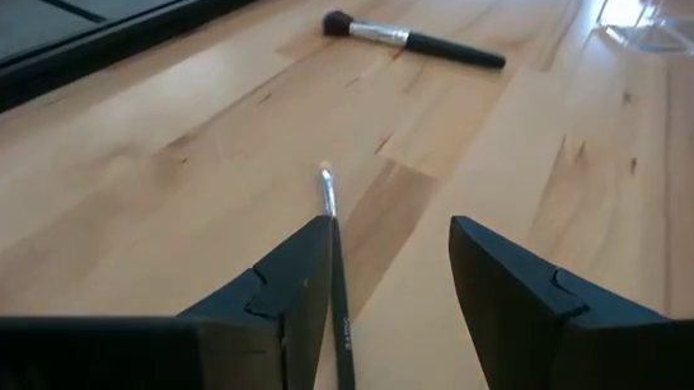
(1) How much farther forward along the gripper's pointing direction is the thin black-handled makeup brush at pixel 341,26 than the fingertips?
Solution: 24.2 cm
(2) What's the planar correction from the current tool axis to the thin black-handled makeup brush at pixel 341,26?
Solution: 2.3 cm to the left, 4.8 cm up
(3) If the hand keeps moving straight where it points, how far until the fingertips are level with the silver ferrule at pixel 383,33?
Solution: 23.5 cm
